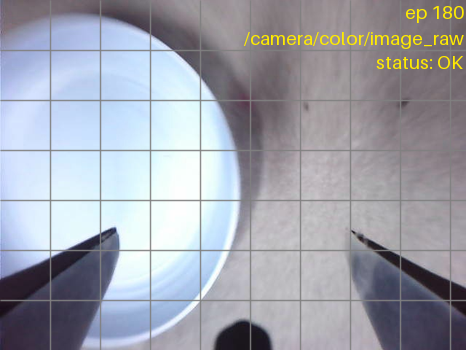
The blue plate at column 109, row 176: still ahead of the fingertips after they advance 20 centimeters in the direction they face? No.
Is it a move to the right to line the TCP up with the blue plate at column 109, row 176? No.
